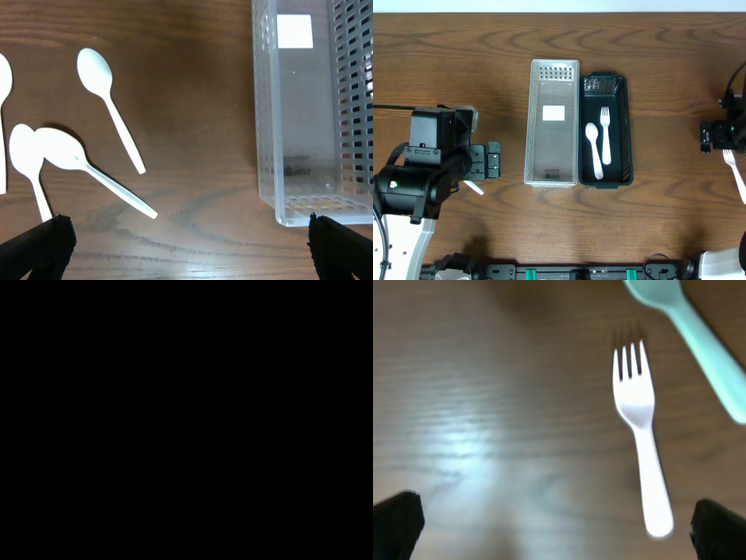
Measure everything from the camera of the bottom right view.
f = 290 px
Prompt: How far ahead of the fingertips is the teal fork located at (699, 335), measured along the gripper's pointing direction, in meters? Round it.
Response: 0.10 m.

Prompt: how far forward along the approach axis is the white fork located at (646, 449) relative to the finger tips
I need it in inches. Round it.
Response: 4 in.

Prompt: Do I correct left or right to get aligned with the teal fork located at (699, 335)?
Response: Right.

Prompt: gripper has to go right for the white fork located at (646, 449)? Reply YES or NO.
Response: YES.

